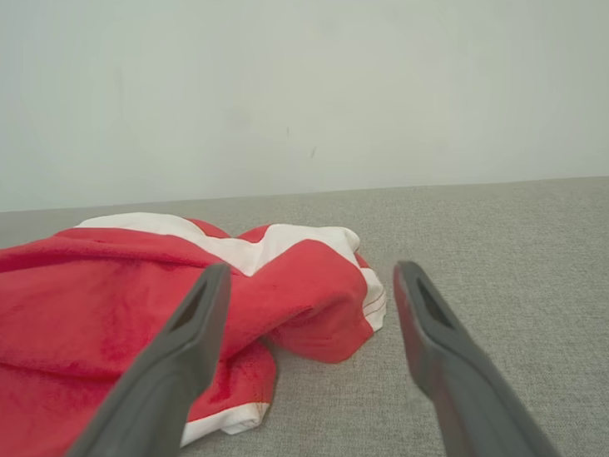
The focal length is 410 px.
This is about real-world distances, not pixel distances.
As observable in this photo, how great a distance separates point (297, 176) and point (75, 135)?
0.360 metres

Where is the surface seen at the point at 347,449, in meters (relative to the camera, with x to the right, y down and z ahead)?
(0.020, 0.102, 0.179)

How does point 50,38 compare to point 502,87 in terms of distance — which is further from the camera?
point 50,38

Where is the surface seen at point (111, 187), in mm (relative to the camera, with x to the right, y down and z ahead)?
(-320, -67, 703)

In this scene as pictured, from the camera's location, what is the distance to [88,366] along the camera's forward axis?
0.664 ft

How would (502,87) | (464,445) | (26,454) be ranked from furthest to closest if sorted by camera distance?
(502,87), (26,454), (464,445)

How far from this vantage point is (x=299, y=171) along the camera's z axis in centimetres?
62.8

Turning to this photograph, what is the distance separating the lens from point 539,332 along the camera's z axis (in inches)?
8.63

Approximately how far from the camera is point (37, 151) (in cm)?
70.1

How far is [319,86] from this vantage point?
0.571m

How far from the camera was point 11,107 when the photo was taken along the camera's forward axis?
67.4cm

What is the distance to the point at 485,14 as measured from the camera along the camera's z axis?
19.56 inches

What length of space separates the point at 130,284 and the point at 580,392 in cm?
24.8

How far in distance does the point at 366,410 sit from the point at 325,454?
29 mm

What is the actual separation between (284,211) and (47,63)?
0.472m

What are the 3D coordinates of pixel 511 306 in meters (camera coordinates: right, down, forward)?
(0.127, 0.048, 0.240)

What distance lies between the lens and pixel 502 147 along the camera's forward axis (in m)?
0.556

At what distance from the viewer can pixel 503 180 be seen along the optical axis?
0.574 metres

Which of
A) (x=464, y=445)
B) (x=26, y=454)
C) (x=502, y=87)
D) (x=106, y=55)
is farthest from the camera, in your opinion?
(x=106, y=55)

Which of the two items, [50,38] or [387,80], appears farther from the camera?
[50,38]

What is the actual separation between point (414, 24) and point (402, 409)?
480 millimetres

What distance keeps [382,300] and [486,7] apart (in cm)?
43.0

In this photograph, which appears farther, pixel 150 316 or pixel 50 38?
pixel 50 38
